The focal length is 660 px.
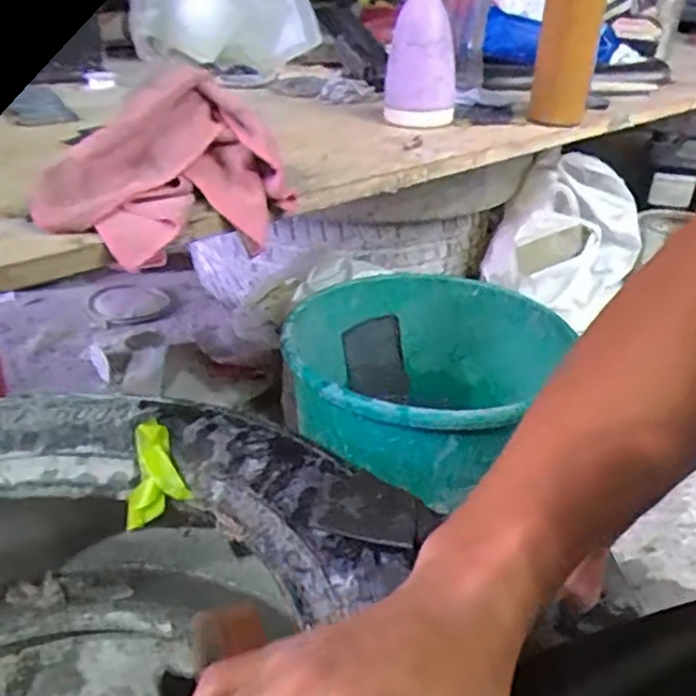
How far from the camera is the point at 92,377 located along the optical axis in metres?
1.073

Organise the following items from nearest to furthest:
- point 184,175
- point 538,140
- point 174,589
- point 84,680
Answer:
1. point 184,175
2. point 84,680
3. point 174,589
4. point 538,140

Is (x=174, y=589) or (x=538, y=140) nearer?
(x=174, y=589)

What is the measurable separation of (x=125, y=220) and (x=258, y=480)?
0.214 meters

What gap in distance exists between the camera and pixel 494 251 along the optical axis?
1.126m

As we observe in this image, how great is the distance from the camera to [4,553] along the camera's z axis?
0.636m

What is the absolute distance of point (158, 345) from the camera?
3.335ft

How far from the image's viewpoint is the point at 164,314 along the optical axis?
1187 mm

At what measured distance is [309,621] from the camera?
40.4cm

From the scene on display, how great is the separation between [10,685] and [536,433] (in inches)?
20.83

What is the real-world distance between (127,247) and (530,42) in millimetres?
830

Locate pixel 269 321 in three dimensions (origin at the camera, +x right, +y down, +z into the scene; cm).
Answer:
(-11.2, -3.7, 94.8)

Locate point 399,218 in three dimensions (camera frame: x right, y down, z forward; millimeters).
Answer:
(83, -207, 1059)

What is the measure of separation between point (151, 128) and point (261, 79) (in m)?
0.595

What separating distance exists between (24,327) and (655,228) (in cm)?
109.5

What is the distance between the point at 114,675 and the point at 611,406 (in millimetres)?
509

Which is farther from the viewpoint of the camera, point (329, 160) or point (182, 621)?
point (329, 160)

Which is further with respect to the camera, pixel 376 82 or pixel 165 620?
pixel 376 82

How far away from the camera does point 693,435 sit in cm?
31.5

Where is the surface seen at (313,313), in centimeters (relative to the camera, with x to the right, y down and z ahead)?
(-3.5, -3.5, 67.2)

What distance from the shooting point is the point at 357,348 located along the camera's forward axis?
0.757 metres

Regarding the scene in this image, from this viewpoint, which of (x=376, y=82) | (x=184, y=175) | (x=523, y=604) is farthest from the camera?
(x=376, y=82)

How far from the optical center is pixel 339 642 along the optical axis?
25.8cm
